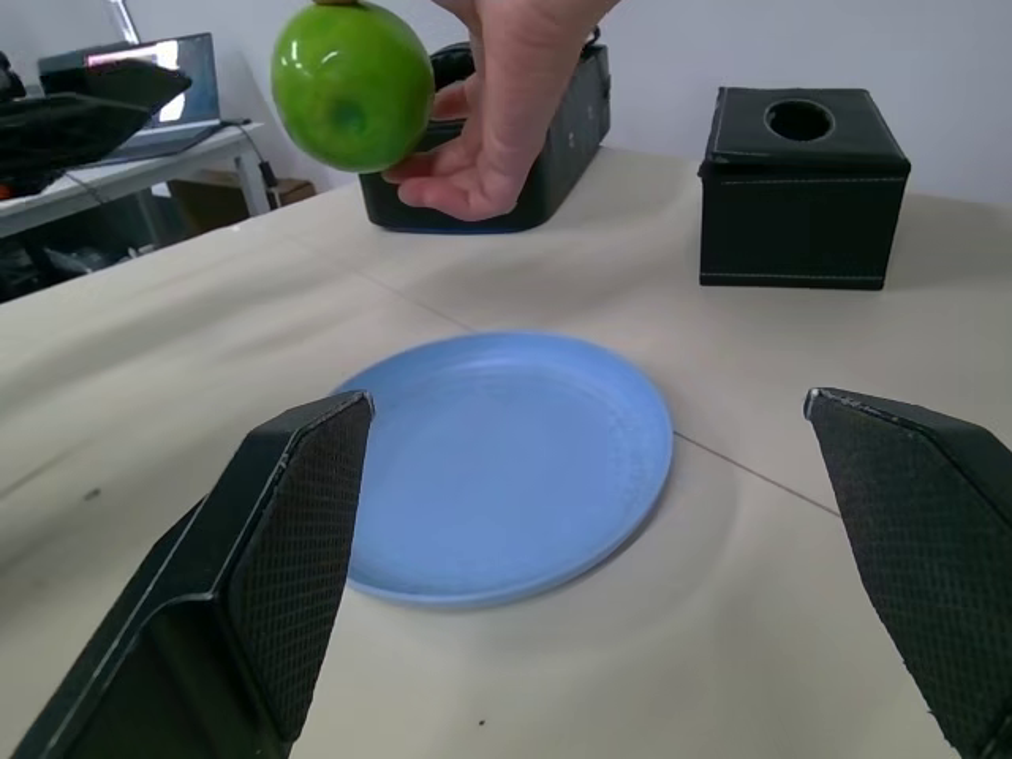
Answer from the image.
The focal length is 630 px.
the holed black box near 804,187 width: 11.7 cm
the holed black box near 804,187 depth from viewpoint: 38.2 cm
